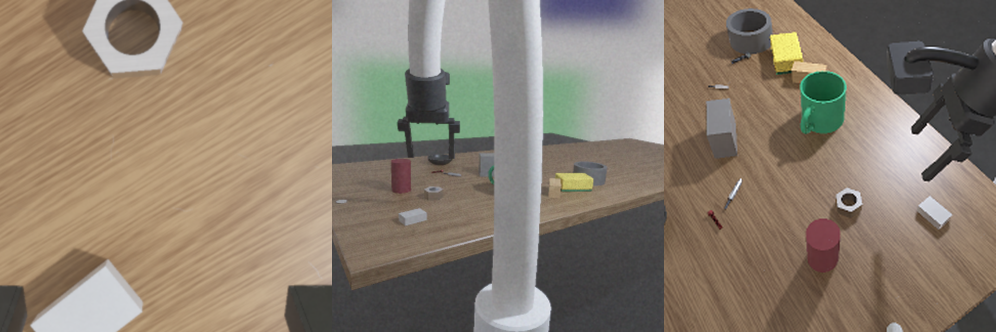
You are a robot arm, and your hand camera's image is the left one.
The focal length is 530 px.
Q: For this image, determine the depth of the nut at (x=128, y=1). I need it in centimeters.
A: 24.1 cm.
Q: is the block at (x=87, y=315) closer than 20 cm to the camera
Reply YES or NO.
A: NO.
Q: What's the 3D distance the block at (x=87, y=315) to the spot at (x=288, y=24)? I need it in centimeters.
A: 16.8 cm.
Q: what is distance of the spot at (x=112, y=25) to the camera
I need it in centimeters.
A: 25.6 cm.
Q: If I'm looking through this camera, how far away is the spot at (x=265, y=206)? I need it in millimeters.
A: 262 mm.
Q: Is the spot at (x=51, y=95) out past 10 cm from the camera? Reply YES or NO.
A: YES.
